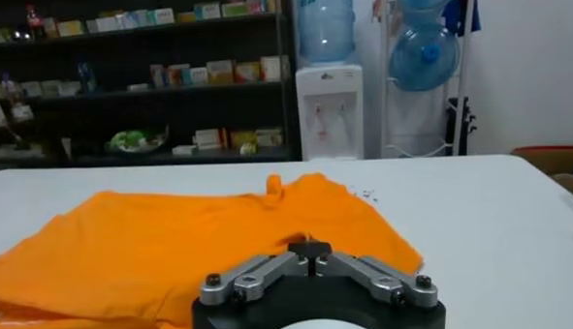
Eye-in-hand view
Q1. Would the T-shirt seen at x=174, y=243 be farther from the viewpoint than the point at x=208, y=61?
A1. no

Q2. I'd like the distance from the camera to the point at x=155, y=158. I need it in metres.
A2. about 1.829 metres

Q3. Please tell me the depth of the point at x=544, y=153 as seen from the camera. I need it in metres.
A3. about 1.627 metres

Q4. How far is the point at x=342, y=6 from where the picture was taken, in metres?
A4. about 1.375 metres

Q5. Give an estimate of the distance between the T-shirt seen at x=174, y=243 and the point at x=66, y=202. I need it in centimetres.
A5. about 30.9 centimetres

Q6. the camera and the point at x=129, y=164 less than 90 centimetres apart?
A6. no

